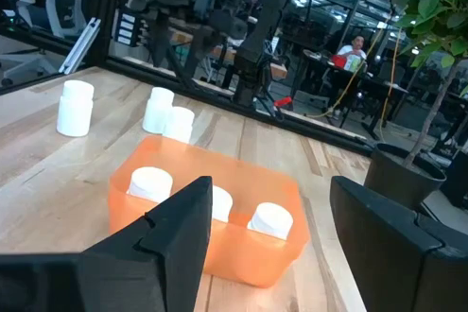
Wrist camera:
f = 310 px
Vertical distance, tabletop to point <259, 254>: 47 mm.
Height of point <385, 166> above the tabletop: 83 mm.
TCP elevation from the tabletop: 181 mm.
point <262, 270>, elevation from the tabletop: 27 mm.
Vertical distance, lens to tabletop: 235 mm.
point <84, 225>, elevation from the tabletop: 0 mm.
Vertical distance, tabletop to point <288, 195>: 52 mm.
